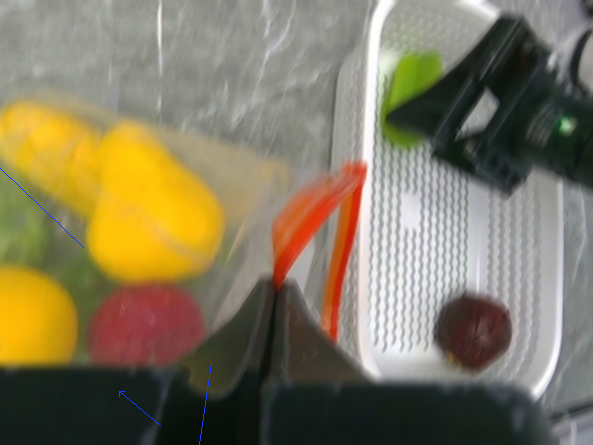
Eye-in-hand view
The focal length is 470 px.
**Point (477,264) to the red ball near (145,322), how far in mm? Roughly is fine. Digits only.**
374

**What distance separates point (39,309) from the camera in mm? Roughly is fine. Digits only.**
227

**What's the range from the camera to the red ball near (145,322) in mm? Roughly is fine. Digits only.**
256

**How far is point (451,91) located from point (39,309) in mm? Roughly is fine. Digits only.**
307

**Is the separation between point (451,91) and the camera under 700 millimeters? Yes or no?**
Yes.

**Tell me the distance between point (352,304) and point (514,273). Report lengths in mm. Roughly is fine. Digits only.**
230

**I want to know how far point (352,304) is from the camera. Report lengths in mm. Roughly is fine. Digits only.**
332

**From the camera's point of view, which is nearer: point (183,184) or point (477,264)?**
point (183,184)

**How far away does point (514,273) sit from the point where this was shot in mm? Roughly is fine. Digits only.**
472

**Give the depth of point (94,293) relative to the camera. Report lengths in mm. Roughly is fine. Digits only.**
271

